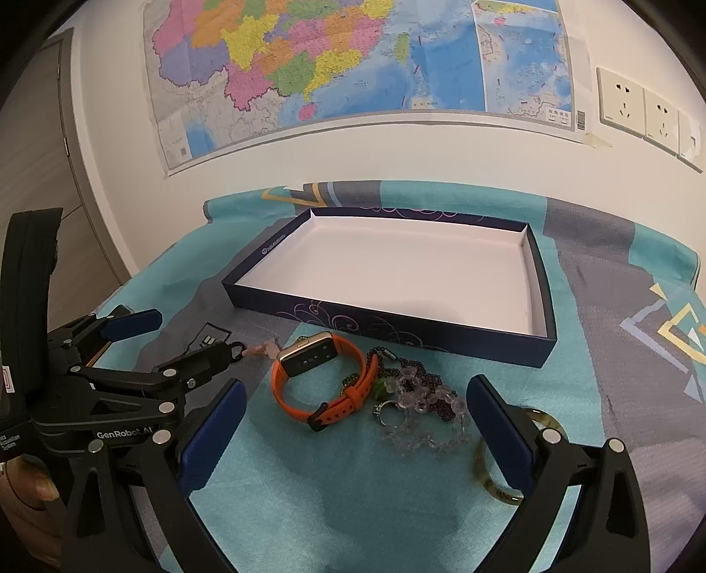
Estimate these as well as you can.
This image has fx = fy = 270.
- What's the straight distance from the spot at pixel (231, 301) over to the spot at pixel (515, 287) (cm)? Roughly is fine. Just the number.
= 29
- Depth reading at the spot at pixel (566, 371) (cm)? Roughly is fine. Just the number.
= 15
- Answer this for the image: the spot at pixel (323, 108) closer to the camera than the spot at pixel (515, 287)? (Y/N)
= N.
- What depth would a depth sensor at the camera report for the spot at pixel (170, 282) (cm)? Roughly is fine. Just the number.
= 34
- how far the spot at pixel (170, 282) from the spot at pixel (323, 108)
[cm] Roughly is fine. Just the number.
= 36
- Find the depth of the spot at pixel (399, 176). [cm] Roughly is fine. Just the number.
= 38
- How far is the spot at pixel (522, 302) from me, looking through this camera (cm)? Roughly is fine. Just the number.
= 21
